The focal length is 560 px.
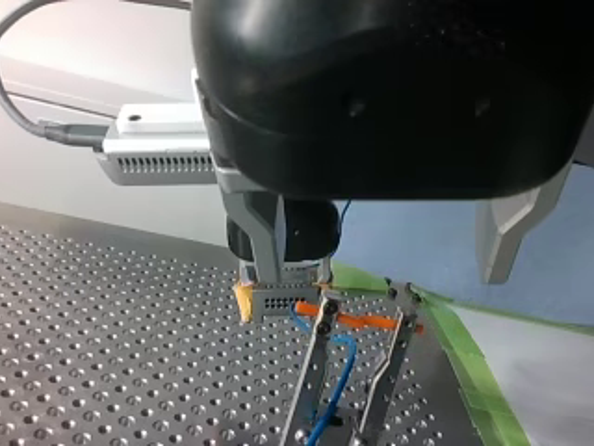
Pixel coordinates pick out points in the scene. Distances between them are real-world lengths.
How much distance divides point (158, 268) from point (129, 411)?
217 mm

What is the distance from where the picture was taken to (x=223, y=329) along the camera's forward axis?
0.474 metres

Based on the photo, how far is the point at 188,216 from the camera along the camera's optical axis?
1.088 meters

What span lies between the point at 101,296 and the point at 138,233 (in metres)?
0.158

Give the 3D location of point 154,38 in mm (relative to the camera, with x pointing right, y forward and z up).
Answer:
(-301, 1249, 394)

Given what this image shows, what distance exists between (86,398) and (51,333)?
79mm

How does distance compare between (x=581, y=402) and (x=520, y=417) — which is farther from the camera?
(x=581, y=402)

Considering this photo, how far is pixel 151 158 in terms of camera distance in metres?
0.259

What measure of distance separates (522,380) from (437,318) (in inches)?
4.47

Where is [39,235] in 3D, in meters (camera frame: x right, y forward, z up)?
(-0.245, 0.562, -0.012)

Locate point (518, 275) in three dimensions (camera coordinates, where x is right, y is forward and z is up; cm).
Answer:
(31.6, 78.2, -7.5)

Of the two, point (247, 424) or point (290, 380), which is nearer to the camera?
point (247, 424)

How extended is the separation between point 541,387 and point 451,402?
0.125 meters

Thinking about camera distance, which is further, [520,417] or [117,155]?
[520,417]

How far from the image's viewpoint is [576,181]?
3.435 ft

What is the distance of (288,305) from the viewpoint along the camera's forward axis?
37.5cm

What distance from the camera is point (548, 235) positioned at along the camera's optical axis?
877 mm

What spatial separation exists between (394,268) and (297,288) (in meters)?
0.400

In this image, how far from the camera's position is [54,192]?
1.058m

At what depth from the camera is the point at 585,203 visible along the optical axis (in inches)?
38.56

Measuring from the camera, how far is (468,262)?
792mm

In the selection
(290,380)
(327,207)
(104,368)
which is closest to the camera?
(327,207)

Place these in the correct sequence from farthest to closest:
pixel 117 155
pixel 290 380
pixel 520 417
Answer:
pixel 520 417 → pixel 290 380 → pixel 117 155
